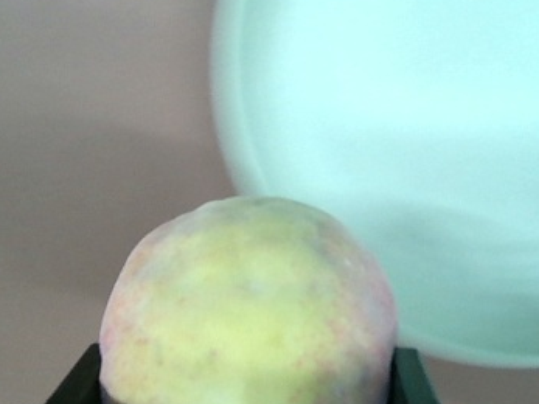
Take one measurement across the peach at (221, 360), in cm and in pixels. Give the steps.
Actual size ≈ 6.5 cm
Edge pixels: (101, 360), (390, 360)
Size in the image = 390 - 101 = 289 px
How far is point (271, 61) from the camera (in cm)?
23.9
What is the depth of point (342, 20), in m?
0.24
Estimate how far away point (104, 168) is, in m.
0.27
